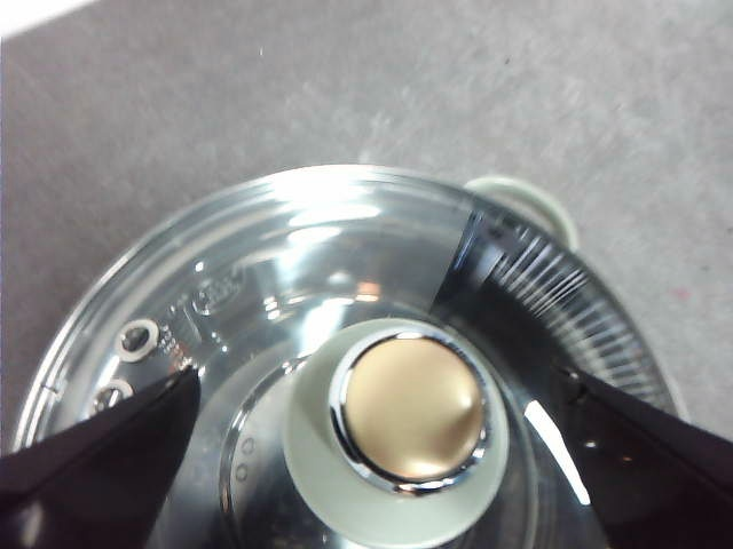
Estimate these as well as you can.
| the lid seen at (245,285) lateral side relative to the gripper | Left |
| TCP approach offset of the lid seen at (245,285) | 4.2 in |
